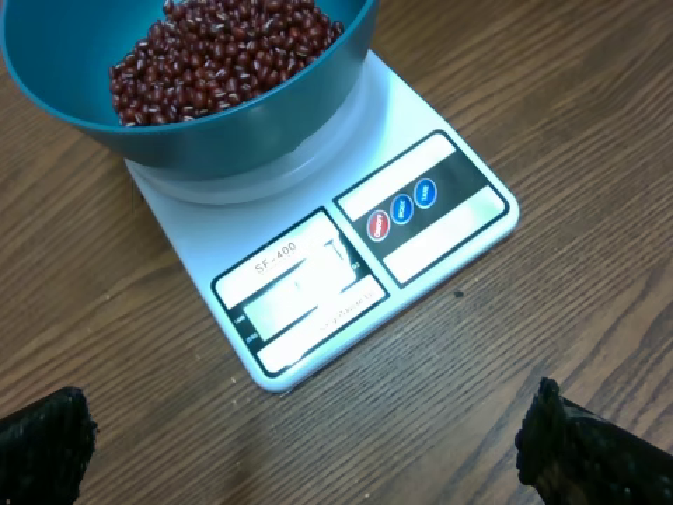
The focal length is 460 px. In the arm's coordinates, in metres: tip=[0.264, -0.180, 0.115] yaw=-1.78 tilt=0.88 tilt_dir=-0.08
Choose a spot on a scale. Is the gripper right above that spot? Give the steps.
Scale: at (318, 239)
Spot straight below the gripper: (353, 436)
Error right in the image: about -0.013 m
Error up in the image: about 0.089 m
Image right, in the arm's axes = (cos(yaw), sin(yaw)) = (cos(-1.78), sin(-1.78)) = (-0.208, -0.978)
Image up, in the arm's axes = (-sin(yaw), cos(yaw)) = (0.978, -0.208)
Move = error right * image right + error up * image up = -0.013 * (-0.208, -0.978) + 0.089 * (0.978, -0.208) = (0.090, -0.006) m
New position = tip + move = (0.264, -0.180) + (0.090, -0.006) = (0.354, -0.186) m
Length of the move = sqrt(0.090^2 + (-0.006)^2) = 0.090 m
Lined up (within 0.02 m)? 0.090 >= 0.02, so no
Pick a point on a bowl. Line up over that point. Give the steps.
Bowl: at (66, 37)
Spot straight below the gripper: (353, 436)
Error right in the image: about -0.131 m
Error up in the image: about 0.180 m
Image right, in the arm's axes = (cos(yaw), sin(yaw)) = (cos(-1.78), sin(-1.78)) = (-0.208, -0.978)
Image up, in the arm's axes = (-sin(yaw), cos(yaw)) = (0.978, -0.208)
Move = error right * image right + error up * image up = -0.131 * (-0.208, -0.978) + 0.180 * (0.978, -0.208) = (0.203, 0.091) m
New position = tip + move = (0.264, -0.180) + (0.203, 0.091) = (0.467, -0.089) m
Length of the move = sqrt(0.203^2 + 0.091^2) = 0.222 m
Lined up before moving (within 0.02 m)? 0.222 >= 0.02, so no
